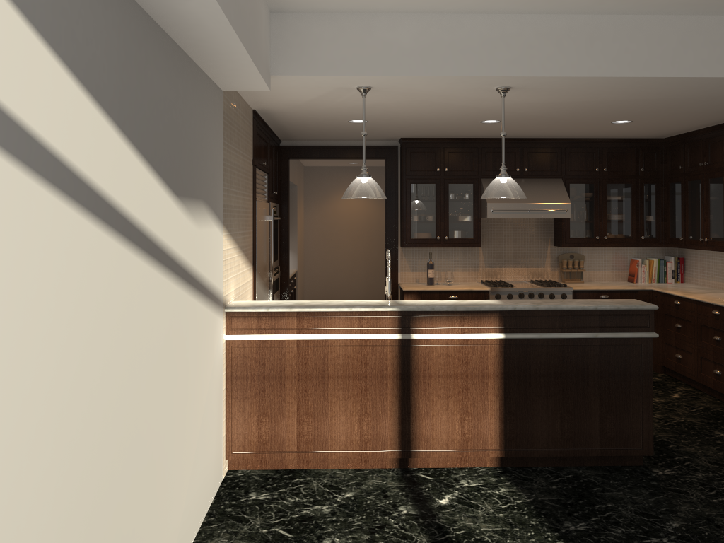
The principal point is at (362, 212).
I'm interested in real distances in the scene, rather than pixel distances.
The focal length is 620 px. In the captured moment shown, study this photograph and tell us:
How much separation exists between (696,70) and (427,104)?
1.92m

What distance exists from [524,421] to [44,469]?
3.20 m

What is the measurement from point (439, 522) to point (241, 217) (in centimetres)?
248

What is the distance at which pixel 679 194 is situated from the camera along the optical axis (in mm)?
6911

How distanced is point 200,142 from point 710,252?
5.86m

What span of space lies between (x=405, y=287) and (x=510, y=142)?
6.75 feet

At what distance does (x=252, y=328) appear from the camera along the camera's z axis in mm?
4087

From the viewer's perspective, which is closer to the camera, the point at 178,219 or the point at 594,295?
the point at 178,219

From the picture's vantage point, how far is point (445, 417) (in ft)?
13.5

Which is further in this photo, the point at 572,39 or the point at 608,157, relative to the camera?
the point at 608,157

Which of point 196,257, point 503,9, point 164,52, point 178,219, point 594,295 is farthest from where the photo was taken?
point 594,295

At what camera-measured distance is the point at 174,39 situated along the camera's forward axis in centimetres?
287

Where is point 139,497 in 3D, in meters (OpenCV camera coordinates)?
(-0.85, 1.09, 2.39)

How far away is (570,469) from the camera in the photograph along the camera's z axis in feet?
13.6

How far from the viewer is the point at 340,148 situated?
24.3 feet

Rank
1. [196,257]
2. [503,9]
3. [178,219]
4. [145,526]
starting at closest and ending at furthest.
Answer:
1. [145,526]
2. [178,219]
3. [196,257]
4. [503,9]

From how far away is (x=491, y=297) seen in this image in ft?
22.2

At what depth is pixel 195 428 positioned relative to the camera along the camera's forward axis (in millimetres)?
3276

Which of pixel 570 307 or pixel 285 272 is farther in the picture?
pixel 285 272

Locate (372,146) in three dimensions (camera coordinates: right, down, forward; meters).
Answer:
(0.13, -0.79, 7.41)

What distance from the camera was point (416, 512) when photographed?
354cm

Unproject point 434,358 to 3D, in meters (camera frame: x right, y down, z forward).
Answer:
(0.48, 0.96, 4.11)

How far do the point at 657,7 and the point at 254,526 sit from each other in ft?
12.8
